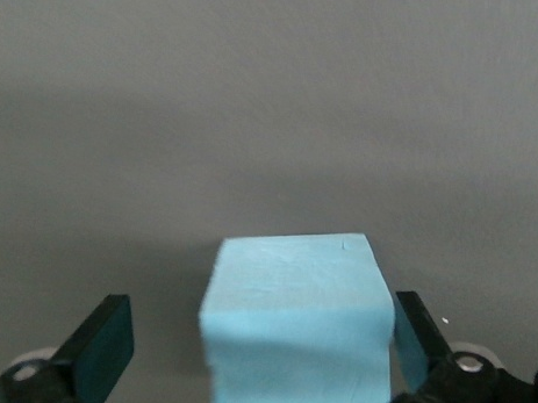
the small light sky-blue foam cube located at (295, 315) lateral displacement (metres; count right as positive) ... 0.011
